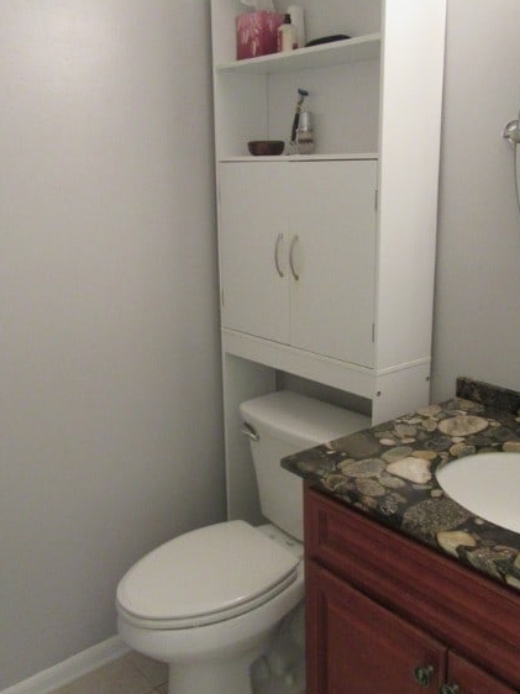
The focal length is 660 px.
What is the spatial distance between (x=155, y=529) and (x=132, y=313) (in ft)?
2.28

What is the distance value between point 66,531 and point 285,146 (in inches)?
51.0

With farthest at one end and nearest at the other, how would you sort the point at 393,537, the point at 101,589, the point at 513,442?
the point at 101,589
the point at 513,442
the point at 393,537

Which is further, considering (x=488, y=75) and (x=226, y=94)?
(x=226, y=94)

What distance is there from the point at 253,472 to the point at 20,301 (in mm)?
936

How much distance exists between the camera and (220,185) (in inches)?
76.1

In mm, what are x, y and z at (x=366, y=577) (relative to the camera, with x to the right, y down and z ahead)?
(201, 434, 1236)

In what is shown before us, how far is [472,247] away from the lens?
1556 millimetres

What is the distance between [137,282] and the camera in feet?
6.22

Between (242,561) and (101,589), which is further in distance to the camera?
(101,589)

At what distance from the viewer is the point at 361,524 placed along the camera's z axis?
47.7 inches

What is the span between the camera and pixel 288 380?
2.18m

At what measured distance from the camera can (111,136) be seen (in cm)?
177

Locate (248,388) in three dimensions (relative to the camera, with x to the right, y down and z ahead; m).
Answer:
(-0.03, 0.13, 2.14)

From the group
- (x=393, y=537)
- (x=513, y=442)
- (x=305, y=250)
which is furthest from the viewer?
(x=305, y=250)

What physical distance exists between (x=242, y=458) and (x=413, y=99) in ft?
4.00

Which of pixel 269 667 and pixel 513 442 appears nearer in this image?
pixel 513 442

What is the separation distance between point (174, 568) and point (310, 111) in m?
1.29

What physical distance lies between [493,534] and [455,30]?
3.69 feet

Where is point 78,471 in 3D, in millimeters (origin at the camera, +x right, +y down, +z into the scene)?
(-514, 352, 1897)

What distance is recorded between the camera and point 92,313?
1826 mm

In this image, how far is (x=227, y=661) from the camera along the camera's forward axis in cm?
170

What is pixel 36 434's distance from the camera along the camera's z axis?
1795 millimetres
